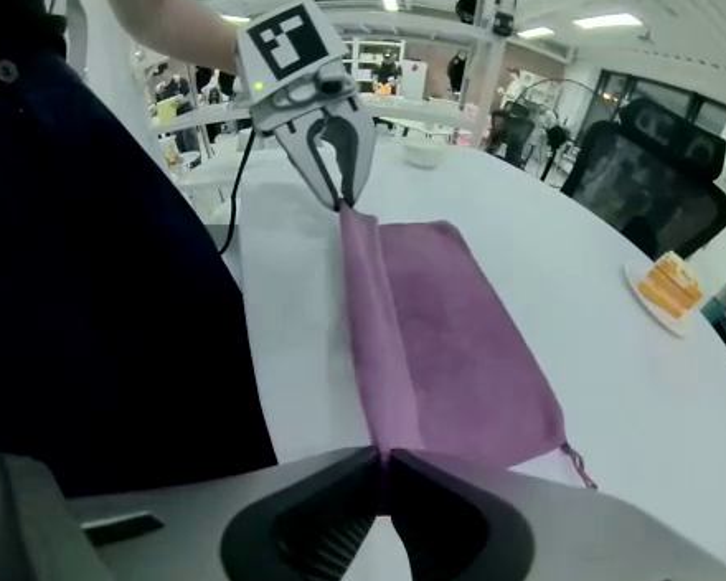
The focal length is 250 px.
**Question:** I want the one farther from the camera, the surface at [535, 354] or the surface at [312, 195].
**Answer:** The surface at [312, 195] is farther.

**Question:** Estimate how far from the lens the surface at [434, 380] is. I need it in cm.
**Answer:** Somewhere near 17.0cm.

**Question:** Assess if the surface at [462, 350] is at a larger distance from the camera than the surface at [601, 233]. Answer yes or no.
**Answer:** No.

